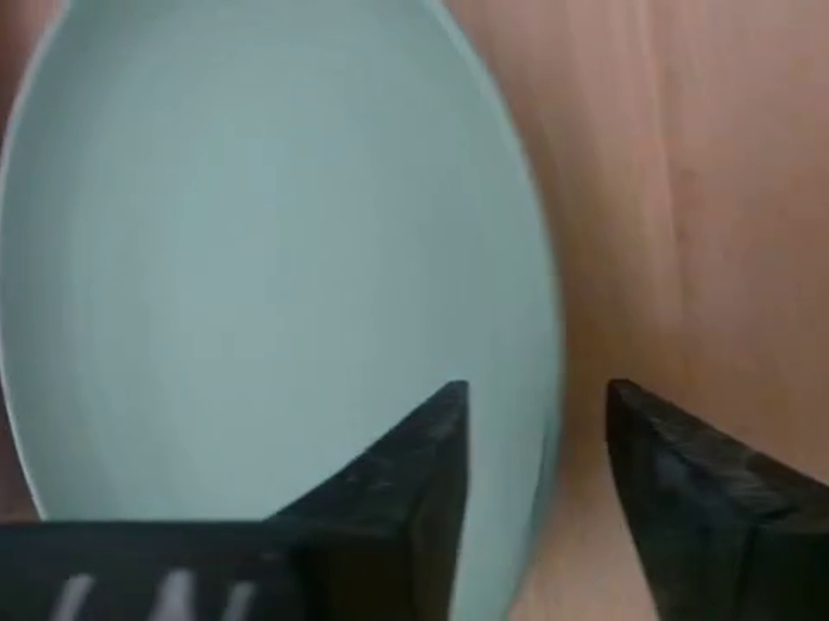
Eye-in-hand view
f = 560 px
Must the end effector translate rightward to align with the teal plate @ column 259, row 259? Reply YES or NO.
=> NO.
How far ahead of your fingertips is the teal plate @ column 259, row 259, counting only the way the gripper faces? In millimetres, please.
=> 52 millimetres.
